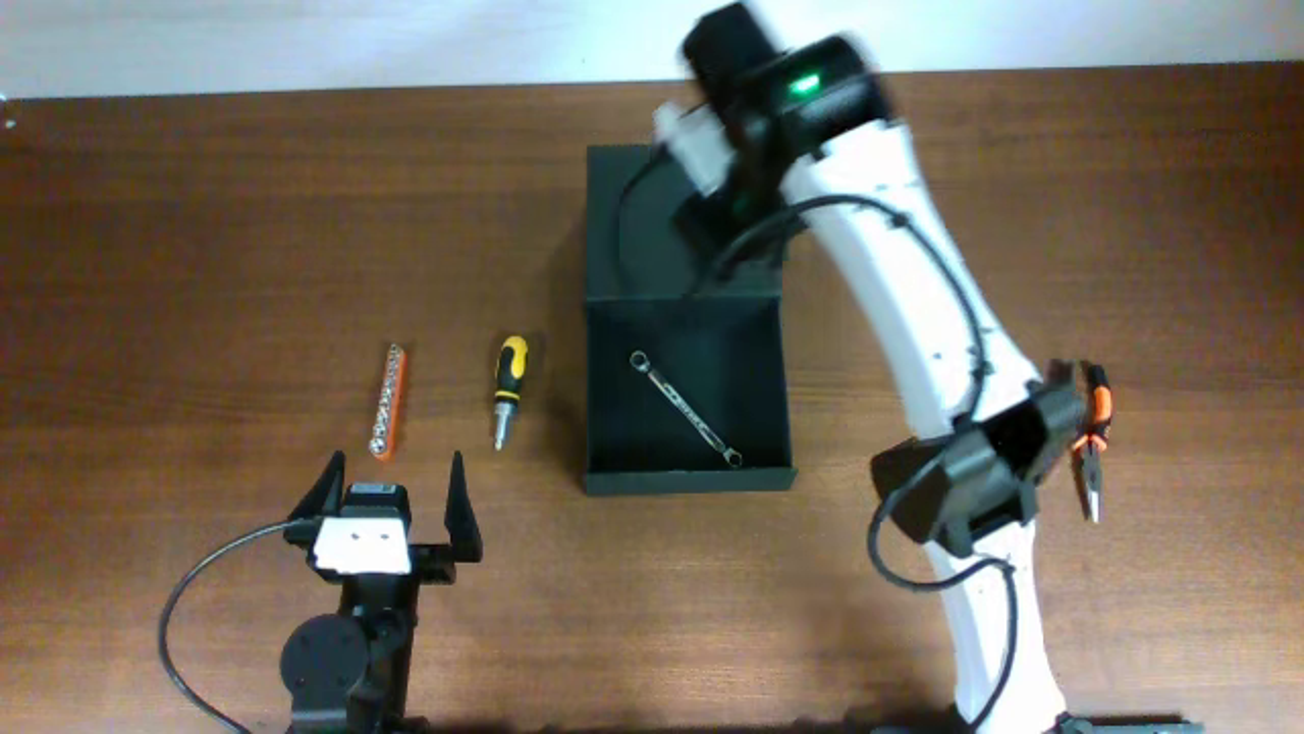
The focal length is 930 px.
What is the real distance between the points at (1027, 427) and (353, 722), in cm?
46.0
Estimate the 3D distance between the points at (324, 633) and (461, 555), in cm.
16.0
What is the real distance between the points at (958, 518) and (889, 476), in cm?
4.8
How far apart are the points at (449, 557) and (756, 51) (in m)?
0.445
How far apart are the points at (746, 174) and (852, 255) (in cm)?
11.7
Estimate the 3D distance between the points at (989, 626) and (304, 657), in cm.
44.7
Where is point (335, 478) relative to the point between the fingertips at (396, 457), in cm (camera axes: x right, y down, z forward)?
-4.9, 1.6, -0.6
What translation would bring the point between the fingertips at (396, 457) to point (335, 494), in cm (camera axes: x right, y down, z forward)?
-4.8, 2.9, -0.8
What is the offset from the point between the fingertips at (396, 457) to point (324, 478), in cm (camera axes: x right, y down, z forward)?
-4.9, 1.4, -2.8
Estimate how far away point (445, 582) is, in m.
0.745
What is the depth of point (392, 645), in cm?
67.5
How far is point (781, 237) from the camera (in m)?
0.706
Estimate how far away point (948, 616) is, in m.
0.659
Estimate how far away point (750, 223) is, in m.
0.681
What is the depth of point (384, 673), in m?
0.628
